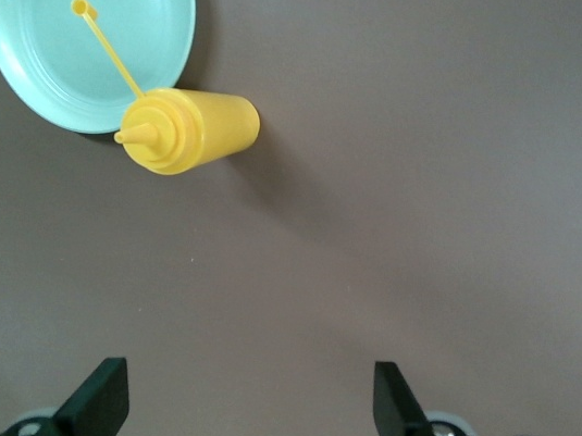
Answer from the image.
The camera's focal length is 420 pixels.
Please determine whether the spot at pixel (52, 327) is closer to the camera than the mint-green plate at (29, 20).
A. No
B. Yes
A.
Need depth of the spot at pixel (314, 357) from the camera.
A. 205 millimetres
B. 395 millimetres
B.
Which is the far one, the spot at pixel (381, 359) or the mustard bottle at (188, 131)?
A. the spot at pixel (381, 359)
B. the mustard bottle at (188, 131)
A.
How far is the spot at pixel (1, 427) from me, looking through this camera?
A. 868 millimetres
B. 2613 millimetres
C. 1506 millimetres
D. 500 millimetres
D.
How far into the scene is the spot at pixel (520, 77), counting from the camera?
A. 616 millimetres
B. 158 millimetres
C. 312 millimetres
C.
